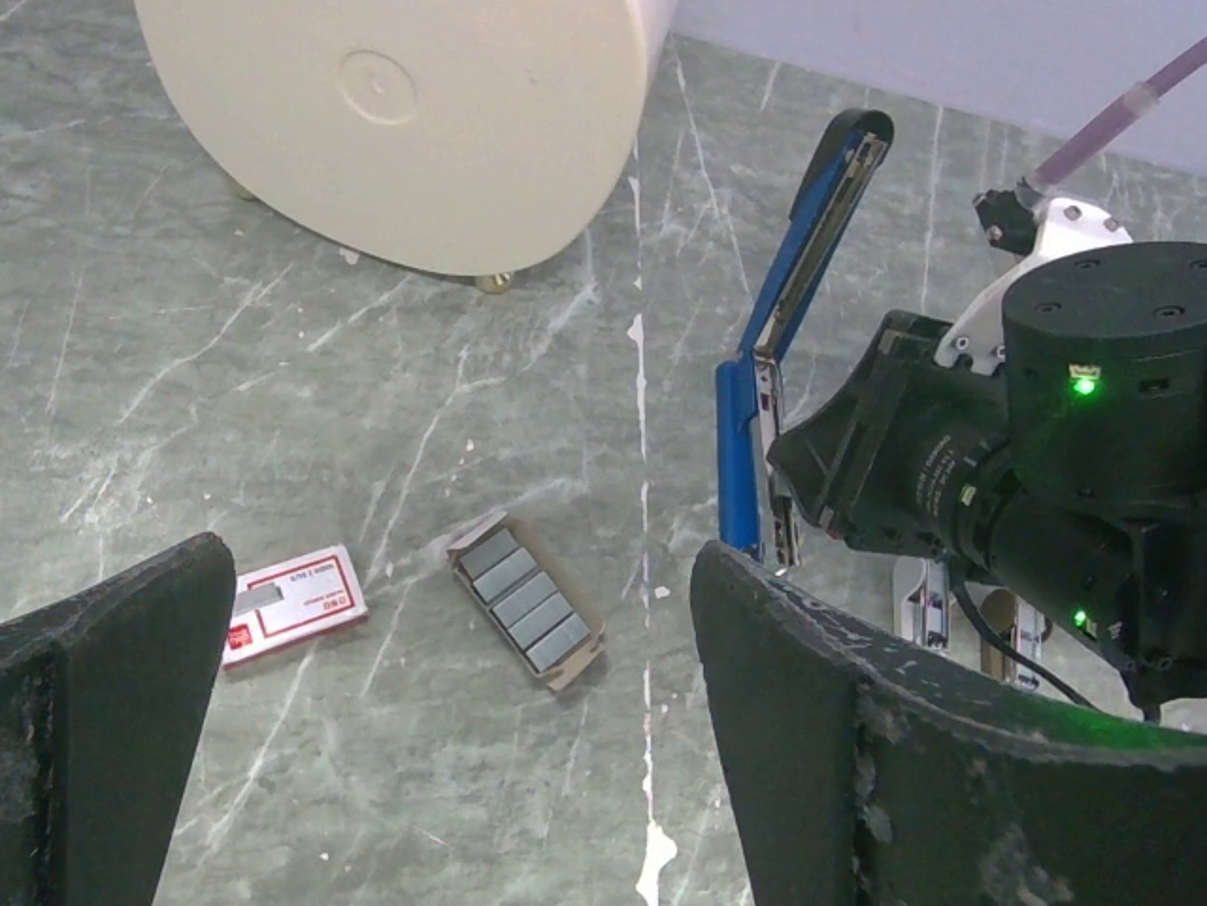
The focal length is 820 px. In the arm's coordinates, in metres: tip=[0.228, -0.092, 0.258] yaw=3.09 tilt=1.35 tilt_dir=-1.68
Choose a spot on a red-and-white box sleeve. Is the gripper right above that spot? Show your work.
Red-and-white box sleeve: pixel (295, 604)
Going straight down, the gripper lands at: (340, 733)
Error right in the image ~ -0.026 m
Error up in the image ~ 0.054 m
Image right, in the arm's axes = (cos(yaw), sin(yaw)) = (cos(3.09), sin(3.09)) = (-0.999, 0.052)
Image up, in the arm's axes = (-sin(yaw), cos(yaw)) = (-0.052, -0.999)
Move = error right * image right + error up * image up = -0.026 * (-0.999, 0.052) + 0.054 * (-0.052, -0.999) = (0.023, -0.055) m
Goal = tip + move = (0.228, -0.092) + (0.023, -0.055) = (0.251, -0.147) m
Length of the move = sqrt(0.023**2 + (-0.055)**2) = 0.060 m
Lined up (within 0.02 m)? 0.060 >= 0.02, so no
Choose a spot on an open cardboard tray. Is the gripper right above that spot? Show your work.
Open cardboard tray: pixel (527, 604)
Going straight down, the gripper lands at: (340, 733)
Error right in the image ~ 0.087 m
Error up in the image ~ 0.065 m
Image right, in the arm's axes = (cos(yaw), sin(yaw)) = (cos(3.09), sin(3.09)) = (-0.999, 0.052)
Image up, in the arm's axes = (-sin(yaw), cos(yaw)) = (-0.052, -0.999)
Move = error right * image right + error up * image up = 0.087 * (-0.999, 0.052) + 0.065 * (-0.052, -0.999) = (-0.090, -0.060) m
Goal = tip + move = (0.228, -0.092) + (-0.090, -0.060) = (0.138, -0.152) m
Length of the move = sqrt((-0.090)**2 + (-0.060)**2) = 0.108 m
Lined up (within 0.02 m)? 0.108 >= 0.02, so no
